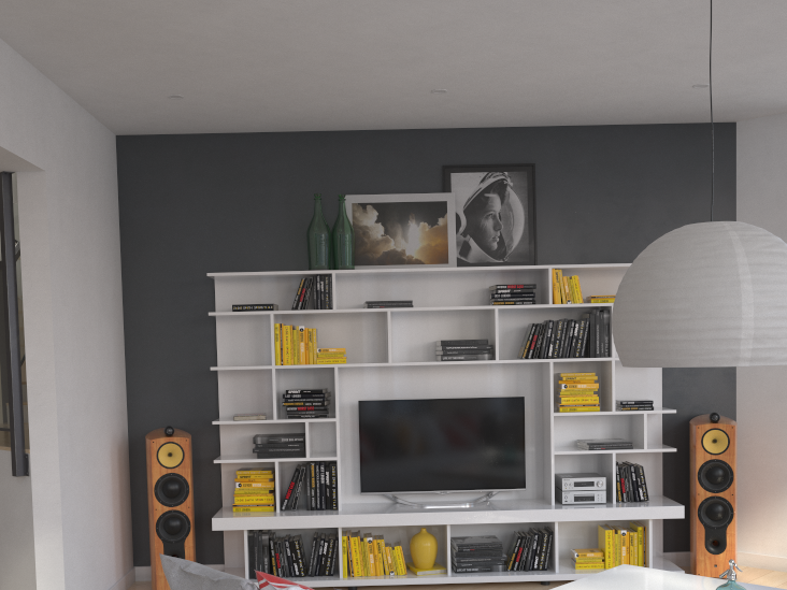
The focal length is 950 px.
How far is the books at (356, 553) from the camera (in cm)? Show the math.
Endpoints: (354, 531), (358, 576)
True size ≈ 29.5 cm
Apparent size = √((358 - 354)² + (576 - 531)²) = 45 px
Distance = focal length × true size / apparent size = 950 × 29.5 / 45 = 622.8 cm
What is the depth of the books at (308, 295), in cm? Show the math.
Endpoints: (311, 277), (307, 309)
True size ≈ 21.5 cm
Apparent size = √((311 - 307)² + (309 - 277)²) = 32 px
Distance = focal length × true size / apparent size = 950 × 21.5 / 32 = 638.3 cm
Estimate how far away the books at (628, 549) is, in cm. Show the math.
Endpoints: (627, 530), (628, 564)
True size ≈ 22.5 cm
Apparent size = √((628 - 627)² + (564 - 530)²) = 34 px
Distance = focal length × true size / apparent size = 950 × 22.5 / 34 = 628.7 cm
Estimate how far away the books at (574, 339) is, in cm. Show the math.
Endpoints: (576, 321), (571, 357)
True size ≈ 24.2 cm
Apparent size = √((576 - 571)² + (357 - 321)²) = 36 px
Distance = focal length × true size / apparent size = 950 × 24.2 / 36 = 638.6 cm
